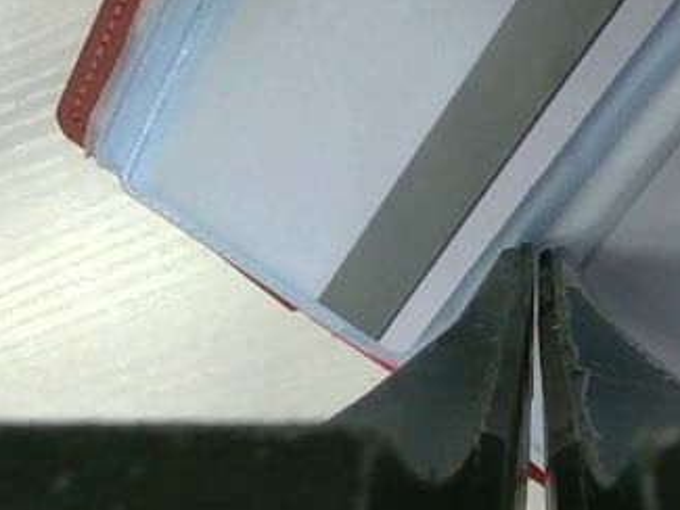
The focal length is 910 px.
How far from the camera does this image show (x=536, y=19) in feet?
0.431

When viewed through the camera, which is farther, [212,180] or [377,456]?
[212,180]

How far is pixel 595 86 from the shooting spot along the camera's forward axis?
13.2cm

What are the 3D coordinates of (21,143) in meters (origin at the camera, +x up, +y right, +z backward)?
(0.022, -0.059, -0.190)

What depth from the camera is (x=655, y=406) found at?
0.263ft

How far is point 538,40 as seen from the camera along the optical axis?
133 mm

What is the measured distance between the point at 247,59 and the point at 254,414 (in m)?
0.077

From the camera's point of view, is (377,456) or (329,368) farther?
(329,368)

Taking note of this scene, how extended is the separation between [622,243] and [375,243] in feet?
0.137

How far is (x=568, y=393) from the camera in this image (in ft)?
0.283

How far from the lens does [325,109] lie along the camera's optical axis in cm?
15.0

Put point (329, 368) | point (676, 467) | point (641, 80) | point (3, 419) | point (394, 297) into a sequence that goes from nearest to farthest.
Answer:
point (676, 467) < point (641, 80) < point (394, 297) < point (329, 368) < point (3, 419)

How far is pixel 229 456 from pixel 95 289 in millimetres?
168

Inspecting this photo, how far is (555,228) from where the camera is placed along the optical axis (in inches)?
5.68

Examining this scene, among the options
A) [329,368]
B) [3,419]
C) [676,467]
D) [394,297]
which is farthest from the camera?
[3,419]

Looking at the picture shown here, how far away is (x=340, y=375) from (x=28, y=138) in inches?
2.95

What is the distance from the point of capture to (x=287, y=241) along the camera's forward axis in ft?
0.534

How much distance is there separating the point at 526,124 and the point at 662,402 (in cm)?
6.7

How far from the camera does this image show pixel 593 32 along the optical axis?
0.129 meters

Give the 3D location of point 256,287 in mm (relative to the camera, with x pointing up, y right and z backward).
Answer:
(-6, -15, -182)

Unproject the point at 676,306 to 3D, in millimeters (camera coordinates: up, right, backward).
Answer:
(-9, 55, -142)

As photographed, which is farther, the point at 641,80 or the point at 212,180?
the point at 212,180

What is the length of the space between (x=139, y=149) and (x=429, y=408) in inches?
3.90
